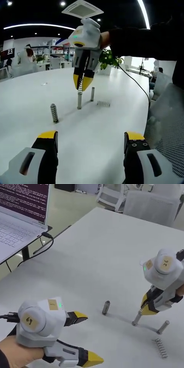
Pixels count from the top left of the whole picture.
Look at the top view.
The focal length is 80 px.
the spot at pixel column 101, row 79 camera range: 0.713 metres
the spot at pixel column 101, row 79 to the pins at pixel column 79, row 101 straight line: 0.488 metres
distance from camera to the spot at pixel column 96, row 133: 0.184 metres
